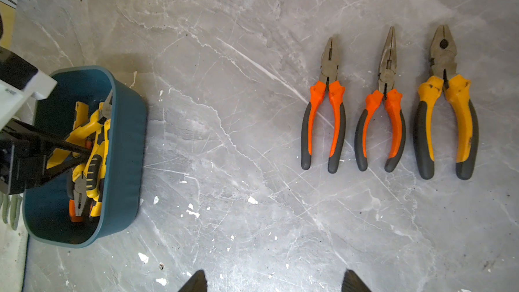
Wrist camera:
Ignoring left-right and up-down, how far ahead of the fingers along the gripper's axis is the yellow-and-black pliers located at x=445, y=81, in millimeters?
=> 187 millimeters
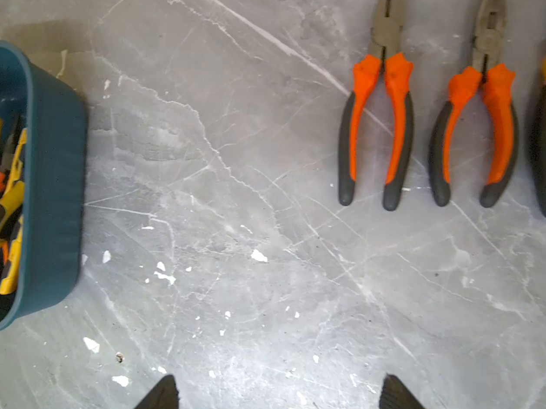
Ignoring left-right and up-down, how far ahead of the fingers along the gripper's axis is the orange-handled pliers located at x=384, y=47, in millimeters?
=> 199 millimeters
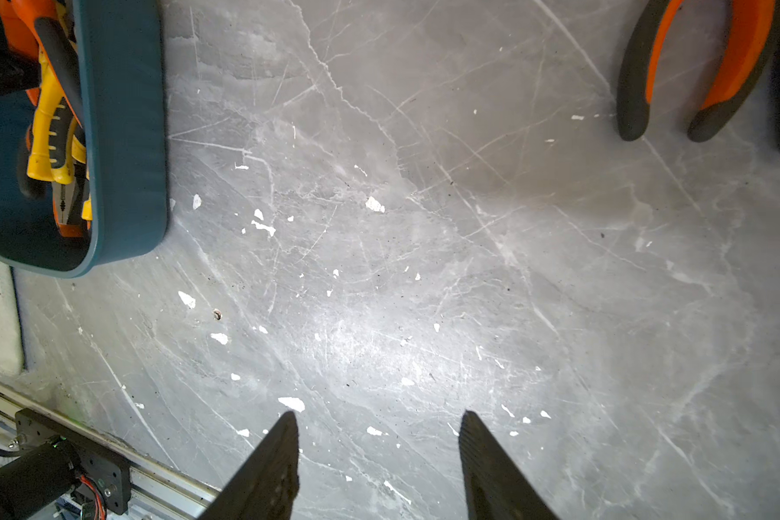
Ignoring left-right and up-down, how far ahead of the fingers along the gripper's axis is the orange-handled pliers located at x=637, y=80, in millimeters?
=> 112 millimeters
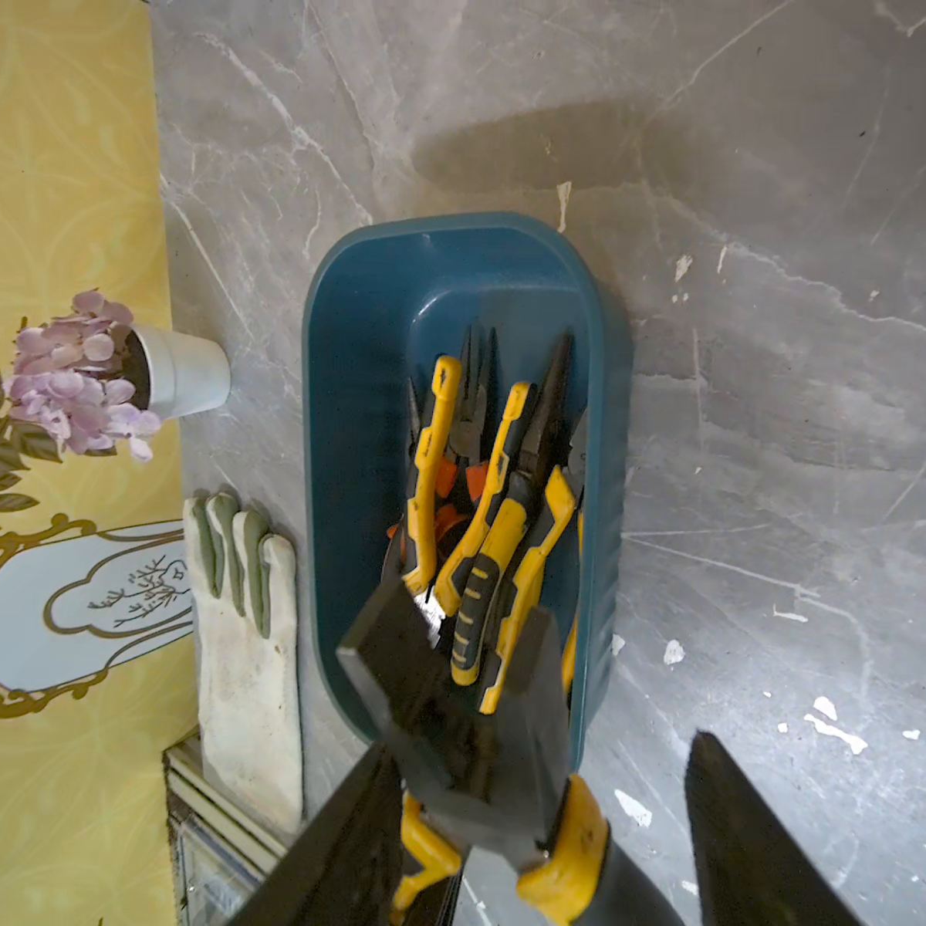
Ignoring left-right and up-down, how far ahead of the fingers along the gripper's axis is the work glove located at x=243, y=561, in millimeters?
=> 279 millimeters
